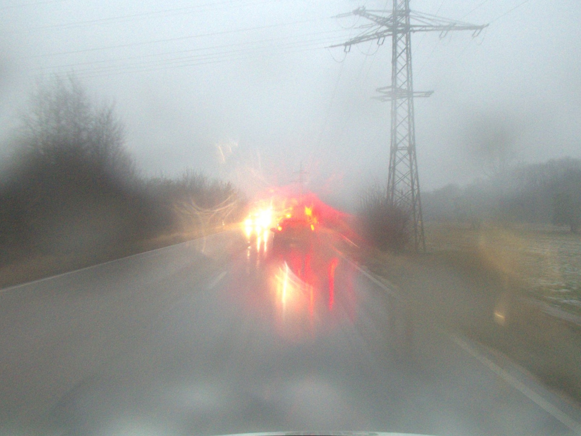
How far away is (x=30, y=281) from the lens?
13048 millimetres

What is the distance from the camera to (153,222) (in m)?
45.9

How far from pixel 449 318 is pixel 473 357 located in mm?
2476

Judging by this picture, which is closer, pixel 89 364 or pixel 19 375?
pixel 19 375

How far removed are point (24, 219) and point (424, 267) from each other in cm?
1562

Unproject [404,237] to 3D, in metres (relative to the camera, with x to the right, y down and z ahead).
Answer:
(5.74, 0.94, 29.42)

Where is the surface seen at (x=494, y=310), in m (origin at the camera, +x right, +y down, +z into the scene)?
(2.96, 1.27, 8.44)

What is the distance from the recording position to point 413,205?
28.8 meters

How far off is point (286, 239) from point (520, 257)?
11.8 meters

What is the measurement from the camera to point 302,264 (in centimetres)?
1957

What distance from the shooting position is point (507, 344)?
713cm

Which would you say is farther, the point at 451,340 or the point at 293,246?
the point at 293,246

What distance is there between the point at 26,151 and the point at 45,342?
1879 cm

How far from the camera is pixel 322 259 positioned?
64.0 feet

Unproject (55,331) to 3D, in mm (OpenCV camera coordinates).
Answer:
(-2951, 1352, 7420)

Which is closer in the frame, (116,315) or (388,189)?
(116,315)

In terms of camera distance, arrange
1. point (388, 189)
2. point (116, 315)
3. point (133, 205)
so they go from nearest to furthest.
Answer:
1. point (116, 315)
2. point (388, 189)
3. point (133, 205)

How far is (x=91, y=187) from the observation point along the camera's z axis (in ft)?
99.2

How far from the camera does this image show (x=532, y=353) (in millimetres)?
6751

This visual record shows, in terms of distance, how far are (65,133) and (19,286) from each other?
64.4 feet

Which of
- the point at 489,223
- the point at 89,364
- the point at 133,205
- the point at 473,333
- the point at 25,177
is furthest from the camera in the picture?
the point at 133,205

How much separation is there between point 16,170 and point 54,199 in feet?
6.51

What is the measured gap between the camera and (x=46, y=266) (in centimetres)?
1553
